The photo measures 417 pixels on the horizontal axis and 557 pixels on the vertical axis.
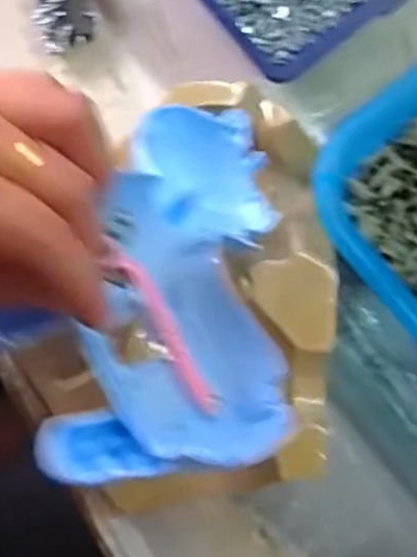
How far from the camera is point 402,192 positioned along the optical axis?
0.376m

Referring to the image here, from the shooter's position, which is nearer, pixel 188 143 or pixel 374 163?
pixel 188 143

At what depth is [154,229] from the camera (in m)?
0.286

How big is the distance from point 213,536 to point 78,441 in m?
0.141

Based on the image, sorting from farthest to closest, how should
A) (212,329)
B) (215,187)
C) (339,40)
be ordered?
(339,40) > (215,187) > (212,329)

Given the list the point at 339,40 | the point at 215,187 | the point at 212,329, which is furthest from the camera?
the point at 339,40

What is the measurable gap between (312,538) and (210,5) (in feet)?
0.927

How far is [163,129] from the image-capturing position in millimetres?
301

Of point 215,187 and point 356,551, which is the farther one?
point 356,551

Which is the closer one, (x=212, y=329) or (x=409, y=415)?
(x=212, y=329)

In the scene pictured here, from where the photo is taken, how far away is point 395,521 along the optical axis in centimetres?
36.7

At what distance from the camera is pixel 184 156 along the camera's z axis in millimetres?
305

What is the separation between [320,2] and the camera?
0.376m

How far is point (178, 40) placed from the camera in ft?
1.249

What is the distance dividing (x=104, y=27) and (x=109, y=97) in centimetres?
4.1

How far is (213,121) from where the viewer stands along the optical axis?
0.315 meters

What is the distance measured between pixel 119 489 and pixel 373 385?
0.143m

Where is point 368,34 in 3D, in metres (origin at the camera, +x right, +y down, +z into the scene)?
(0.106, -0.163, 0.454)

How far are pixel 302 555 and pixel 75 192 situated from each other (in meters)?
0.229

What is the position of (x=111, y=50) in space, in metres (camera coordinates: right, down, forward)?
(-0.055, -0.129, 0.374)

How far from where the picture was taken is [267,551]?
1.166ft

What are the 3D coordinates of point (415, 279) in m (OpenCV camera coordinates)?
(0.107, -0.001, 0.373)

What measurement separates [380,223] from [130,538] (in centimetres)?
19.9
